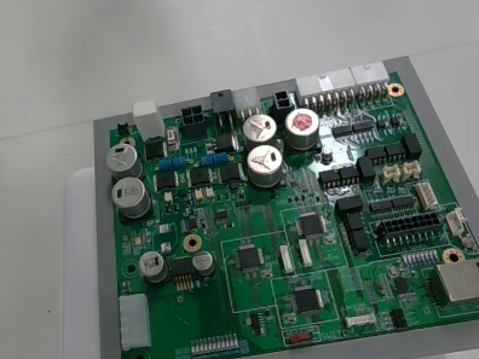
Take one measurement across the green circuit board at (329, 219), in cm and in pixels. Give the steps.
Actual size ≈ 17.1 cm
Endpoints: (116, 250), (455, 201)
Size in pixels = √((455 − 116)² + (250 − 201)²) = 343 px
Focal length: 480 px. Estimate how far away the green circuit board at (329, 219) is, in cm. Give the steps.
Depth = focal length × actual size / size in pixels = 480 × 17.1 / 343 = 23.9 cm
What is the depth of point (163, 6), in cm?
55.3
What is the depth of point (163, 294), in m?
0.235
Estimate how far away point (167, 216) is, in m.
0.256
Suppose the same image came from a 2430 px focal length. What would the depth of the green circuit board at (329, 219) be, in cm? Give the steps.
Depth = focal length × actual size / size in pixels = 2430 × 17.1 / 343 = 121.1 cm
